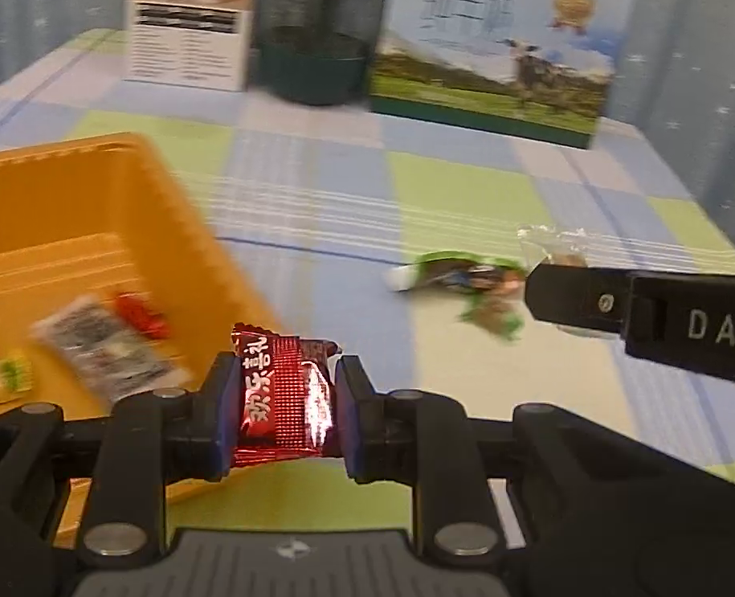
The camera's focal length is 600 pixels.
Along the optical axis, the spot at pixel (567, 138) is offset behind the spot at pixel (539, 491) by 0.585 meters.
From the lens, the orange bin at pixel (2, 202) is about 0.337 meters away.
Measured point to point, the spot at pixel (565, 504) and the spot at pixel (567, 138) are 0.668 meters apart.
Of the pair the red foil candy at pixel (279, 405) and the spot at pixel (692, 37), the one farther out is the spot at pixel (692, 37).
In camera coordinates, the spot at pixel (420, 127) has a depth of 0.631 meters.
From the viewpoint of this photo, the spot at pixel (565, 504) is 0.073 meters away.
